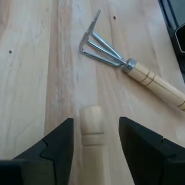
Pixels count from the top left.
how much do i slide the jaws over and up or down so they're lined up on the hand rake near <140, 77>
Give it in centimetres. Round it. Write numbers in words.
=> Five centimetres right, then one centimetre up
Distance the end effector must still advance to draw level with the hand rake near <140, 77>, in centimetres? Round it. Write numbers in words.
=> Seven centimetres
